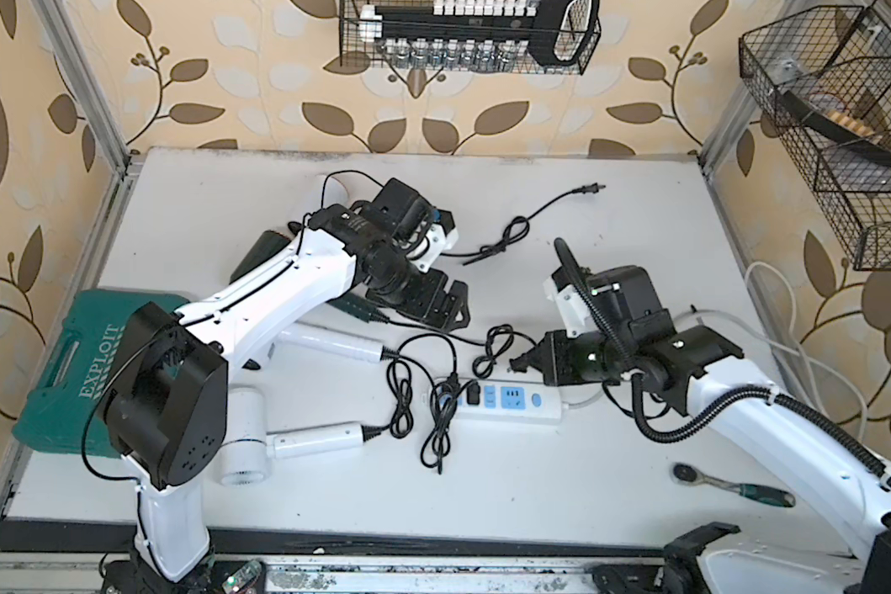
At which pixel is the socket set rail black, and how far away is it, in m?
(555, 21), 0.849 m
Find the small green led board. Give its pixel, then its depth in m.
(241, 576), 0.758 m
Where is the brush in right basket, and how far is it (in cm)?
(869, 144), 76.7 cm
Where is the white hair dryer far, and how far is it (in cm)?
(517, 229), 111.0 cm
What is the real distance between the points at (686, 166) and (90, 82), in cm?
115.1
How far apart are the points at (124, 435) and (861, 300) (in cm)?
97.8
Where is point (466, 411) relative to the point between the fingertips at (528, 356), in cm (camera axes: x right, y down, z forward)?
-8.1, 8.4, 2.8
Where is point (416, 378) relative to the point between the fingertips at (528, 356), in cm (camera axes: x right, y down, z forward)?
-14.9, 5.2, 8.6
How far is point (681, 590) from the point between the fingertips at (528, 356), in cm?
30.4
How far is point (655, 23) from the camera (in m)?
1.028
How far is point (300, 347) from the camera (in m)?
0.949
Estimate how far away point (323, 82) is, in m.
1.131
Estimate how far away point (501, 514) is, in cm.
80.6
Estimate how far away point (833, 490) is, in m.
0.457
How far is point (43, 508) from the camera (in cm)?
83.5
